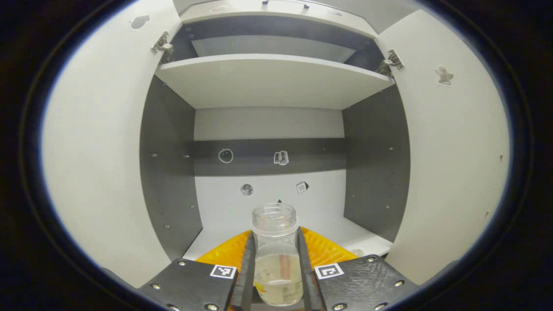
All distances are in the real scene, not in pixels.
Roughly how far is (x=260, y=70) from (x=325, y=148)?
36.4 centimetres

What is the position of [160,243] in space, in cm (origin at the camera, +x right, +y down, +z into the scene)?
(-20.1, 17.9, 17.5)

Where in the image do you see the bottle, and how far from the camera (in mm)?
(276, 256), 101 mm

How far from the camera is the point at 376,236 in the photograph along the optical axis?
337 millimetres

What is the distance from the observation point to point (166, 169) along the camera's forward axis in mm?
273

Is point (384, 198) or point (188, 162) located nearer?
point (384, 198)

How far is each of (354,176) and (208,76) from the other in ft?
1.731

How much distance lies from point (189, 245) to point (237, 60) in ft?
1.650

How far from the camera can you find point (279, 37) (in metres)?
0.314

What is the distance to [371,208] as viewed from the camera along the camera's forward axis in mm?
385

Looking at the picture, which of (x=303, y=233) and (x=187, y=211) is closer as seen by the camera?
(x=303, y=233)

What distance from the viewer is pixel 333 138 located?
1.725 ft

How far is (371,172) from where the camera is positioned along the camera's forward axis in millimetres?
397

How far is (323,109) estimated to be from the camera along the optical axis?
0.524 meters

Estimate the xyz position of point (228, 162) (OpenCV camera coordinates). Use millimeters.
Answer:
(-149, 24, 472)

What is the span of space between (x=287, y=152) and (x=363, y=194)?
0.957ft

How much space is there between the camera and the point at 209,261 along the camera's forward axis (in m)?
0.079

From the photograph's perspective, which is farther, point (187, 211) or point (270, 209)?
point (187, 211)
